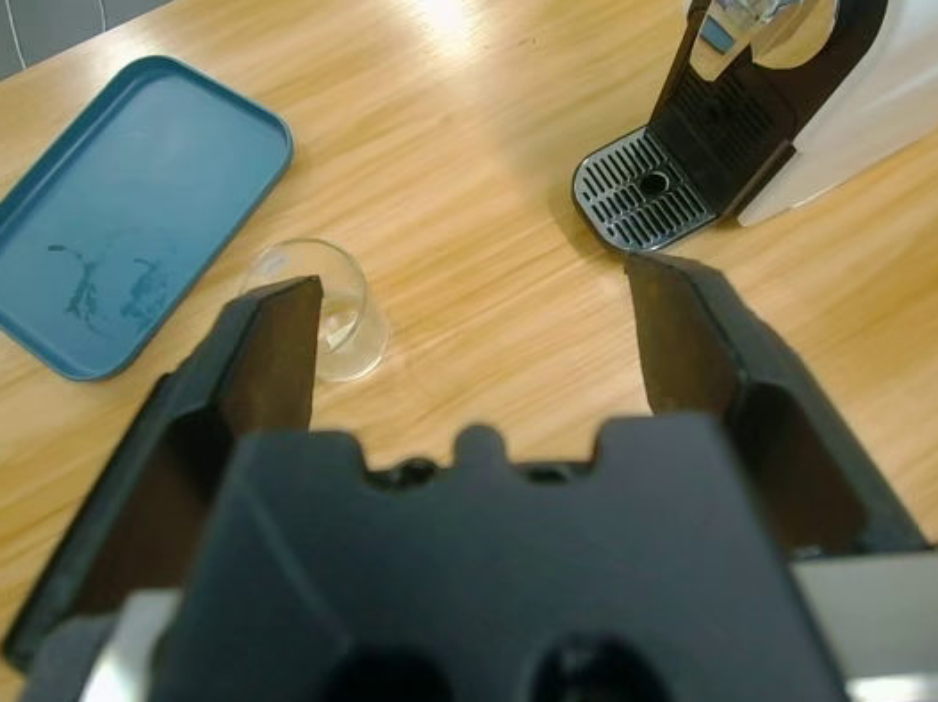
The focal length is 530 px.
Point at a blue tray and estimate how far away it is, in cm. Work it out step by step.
Position in the image: (115, 221)
Endpoints: (16, 341), (222, 85)
Apparent size = sqrt((222 - 16)^2 + (341 - 85)^2) = 329 px
Real size: about 24.2 cm
Distance from the camera = focal length * real size / apparent size = 530 * 24.2 / 329 = 39.0 cm
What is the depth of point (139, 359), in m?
0.37
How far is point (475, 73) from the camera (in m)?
0.42
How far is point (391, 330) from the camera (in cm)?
36.5
